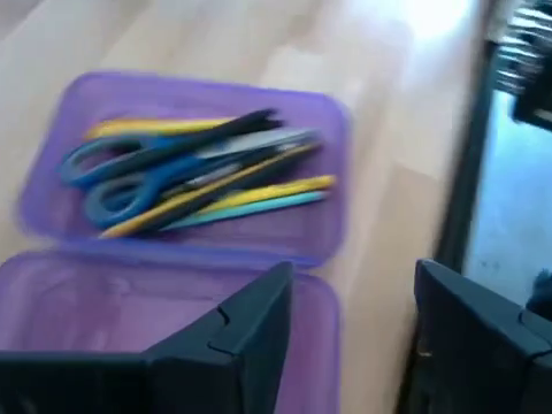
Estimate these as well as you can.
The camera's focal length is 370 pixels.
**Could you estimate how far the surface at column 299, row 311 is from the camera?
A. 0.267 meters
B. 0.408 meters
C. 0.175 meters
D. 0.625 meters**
A

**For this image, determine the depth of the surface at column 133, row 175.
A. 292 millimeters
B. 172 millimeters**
A

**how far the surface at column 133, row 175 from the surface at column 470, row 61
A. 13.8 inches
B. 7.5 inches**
A

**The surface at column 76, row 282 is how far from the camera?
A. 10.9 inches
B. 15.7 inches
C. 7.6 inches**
A

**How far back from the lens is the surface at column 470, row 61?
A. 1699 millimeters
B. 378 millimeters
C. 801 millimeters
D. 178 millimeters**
B

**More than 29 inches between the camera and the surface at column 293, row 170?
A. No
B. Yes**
A

